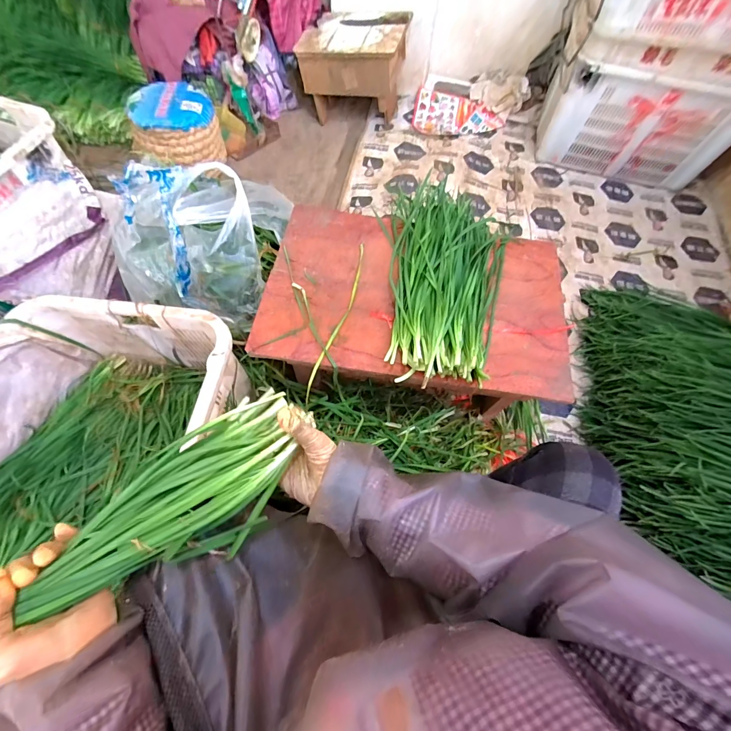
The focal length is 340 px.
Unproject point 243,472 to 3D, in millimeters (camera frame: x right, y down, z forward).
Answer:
(-130, 113, 363)

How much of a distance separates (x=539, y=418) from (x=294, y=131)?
55.53 inches

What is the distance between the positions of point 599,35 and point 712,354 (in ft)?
2.98

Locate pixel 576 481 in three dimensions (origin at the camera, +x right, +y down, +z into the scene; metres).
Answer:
(0.257, 0.142, 0.416)

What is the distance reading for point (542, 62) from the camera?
50.52 inches

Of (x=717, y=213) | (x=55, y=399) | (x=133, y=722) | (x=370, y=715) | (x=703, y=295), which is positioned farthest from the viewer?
(x=717, y=213)

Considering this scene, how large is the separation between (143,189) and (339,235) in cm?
43.3

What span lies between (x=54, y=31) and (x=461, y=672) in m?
2.12

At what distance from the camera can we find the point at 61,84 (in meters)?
1.23

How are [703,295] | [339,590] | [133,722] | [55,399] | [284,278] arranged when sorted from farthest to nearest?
[703,295] → [55,399] → [284,278] → [339,590] → [133,722]

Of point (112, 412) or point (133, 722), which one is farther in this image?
point (112, 412)

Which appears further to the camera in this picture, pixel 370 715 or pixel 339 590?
pixel 339 590

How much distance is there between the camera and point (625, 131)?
1.12 meters

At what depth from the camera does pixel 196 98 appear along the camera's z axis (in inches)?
43.11

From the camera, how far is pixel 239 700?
1.022 feet

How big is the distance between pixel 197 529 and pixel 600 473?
0.47 m

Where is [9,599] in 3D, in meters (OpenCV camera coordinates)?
(-0.289, 0.190, 0.277)

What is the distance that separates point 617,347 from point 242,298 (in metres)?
0.98

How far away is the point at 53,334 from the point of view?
72.5 centimetres

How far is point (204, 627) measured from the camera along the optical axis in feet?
1.11

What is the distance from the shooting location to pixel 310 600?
40.6 centimetres

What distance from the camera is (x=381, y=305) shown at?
657 mm

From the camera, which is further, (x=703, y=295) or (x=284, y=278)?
(x=703, y=295)
